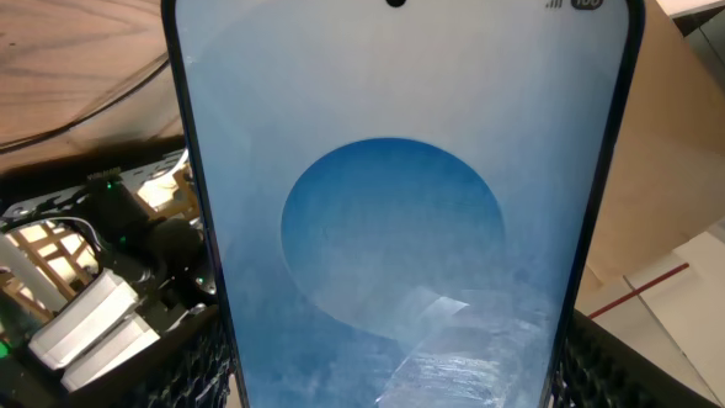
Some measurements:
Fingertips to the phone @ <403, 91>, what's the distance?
5.7 centimeters
